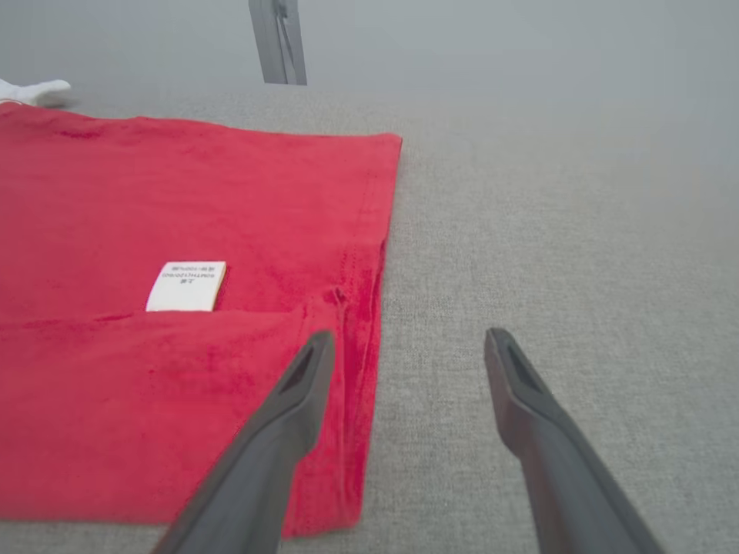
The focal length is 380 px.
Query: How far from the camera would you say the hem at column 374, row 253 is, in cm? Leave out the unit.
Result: 18.5
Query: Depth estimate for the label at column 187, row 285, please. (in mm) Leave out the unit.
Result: 169
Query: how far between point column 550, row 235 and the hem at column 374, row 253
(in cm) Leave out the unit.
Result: 10.4
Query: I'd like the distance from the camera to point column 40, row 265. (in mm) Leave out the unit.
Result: 187
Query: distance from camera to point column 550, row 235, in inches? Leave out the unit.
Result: 8.3
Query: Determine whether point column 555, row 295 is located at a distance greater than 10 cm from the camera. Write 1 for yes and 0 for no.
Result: 1
